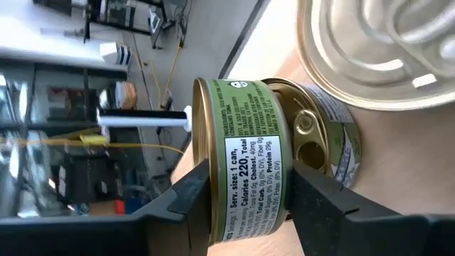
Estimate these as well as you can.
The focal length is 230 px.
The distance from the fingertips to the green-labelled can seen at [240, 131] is 2.8 centimeters.
